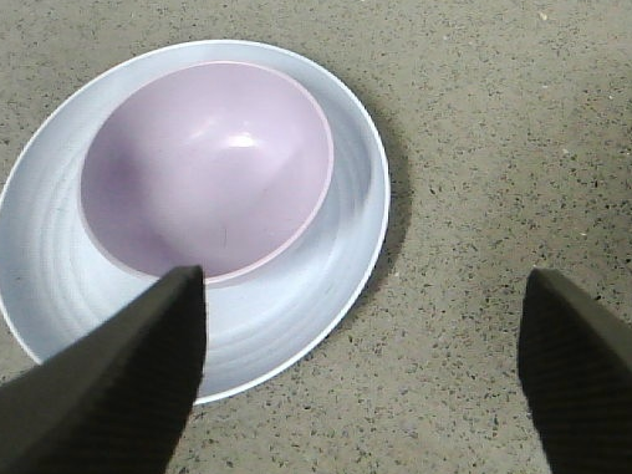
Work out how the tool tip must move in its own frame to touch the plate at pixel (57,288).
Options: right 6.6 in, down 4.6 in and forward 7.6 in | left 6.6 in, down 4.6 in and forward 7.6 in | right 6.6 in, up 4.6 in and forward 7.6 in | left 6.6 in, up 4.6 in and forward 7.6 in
left 6.6 in, down 4.6 in and forward 7.6 in
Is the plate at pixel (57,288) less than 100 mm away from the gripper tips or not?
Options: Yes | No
No
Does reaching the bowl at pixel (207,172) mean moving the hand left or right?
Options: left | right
left
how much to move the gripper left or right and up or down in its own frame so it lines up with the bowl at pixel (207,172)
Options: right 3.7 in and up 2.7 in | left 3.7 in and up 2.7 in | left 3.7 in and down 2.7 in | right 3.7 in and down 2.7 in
left 3.7 in and down 2.7 in
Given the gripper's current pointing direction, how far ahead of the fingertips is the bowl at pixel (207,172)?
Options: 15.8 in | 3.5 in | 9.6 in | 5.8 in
9.6 in
